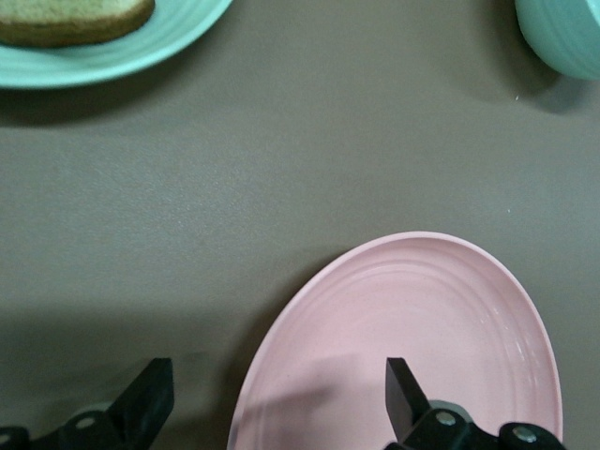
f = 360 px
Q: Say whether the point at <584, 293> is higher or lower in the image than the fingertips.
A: higher
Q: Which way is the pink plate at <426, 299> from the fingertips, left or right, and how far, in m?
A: 0.080 metres right
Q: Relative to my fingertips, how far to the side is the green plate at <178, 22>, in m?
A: 0.045 metres left
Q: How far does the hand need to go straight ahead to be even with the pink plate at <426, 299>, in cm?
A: 4.3 centimetres
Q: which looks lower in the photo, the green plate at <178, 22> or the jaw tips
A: the jaw tips
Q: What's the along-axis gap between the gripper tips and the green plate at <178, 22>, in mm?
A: 8 millimetres
